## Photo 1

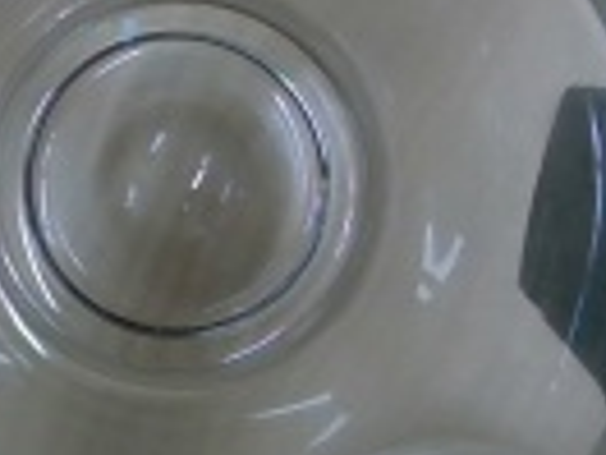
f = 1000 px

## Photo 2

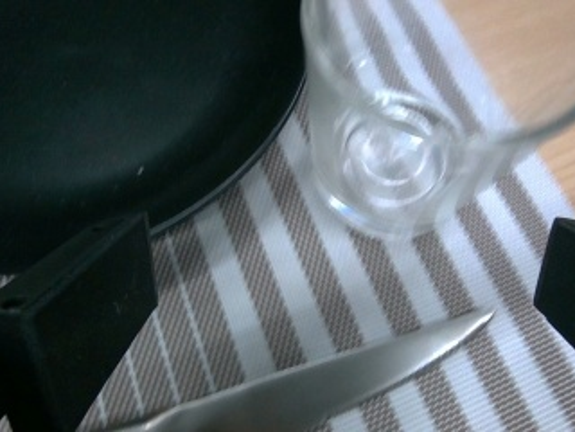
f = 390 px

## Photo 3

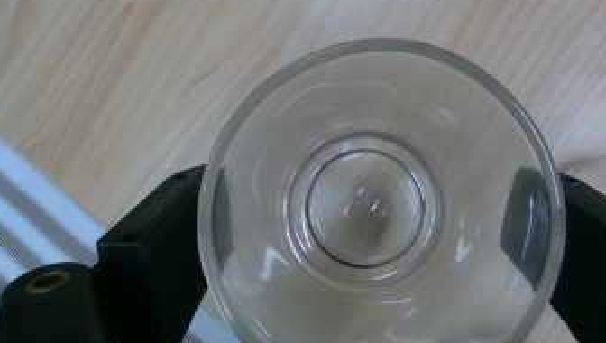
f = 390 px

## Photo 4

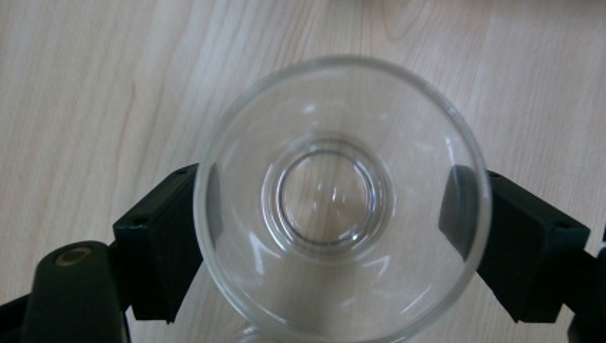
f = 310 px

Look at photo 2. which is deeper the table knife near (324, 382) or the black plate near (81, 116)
The black plate

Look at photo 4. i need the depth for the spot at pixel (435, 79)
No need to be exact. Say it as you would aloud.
One hundred sixty millimetres

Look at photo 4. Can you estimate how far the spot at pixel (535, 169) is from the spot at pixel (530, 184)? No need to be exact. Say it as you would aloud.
Eight millimetres

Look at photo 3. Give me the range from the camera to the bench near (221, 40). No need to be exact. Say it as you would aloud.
Two hundred thirteen millimetres

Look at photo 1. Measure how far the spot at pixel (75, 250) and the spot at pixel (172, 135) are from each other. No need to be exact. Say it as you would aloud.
Twenty-three millimetres

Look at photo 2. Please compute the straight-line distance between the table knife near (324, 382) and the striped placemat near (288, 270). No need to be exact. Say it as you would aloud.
Forty-three millimetres

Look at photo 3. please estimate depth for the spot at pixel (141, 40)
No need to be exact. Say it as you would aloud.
Two hundred twenty-four millimetres

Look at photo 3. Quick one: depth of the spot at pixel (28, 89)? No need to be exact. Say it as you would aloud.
Two hundred thirty-eight millimetres

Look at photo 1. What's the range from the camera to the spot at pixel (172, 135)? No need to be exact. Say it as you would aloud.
One hundred forty-five millimetres

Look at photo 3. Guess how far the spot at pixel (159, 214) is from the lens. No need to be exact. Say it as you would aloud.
Seventy-eight millimetres

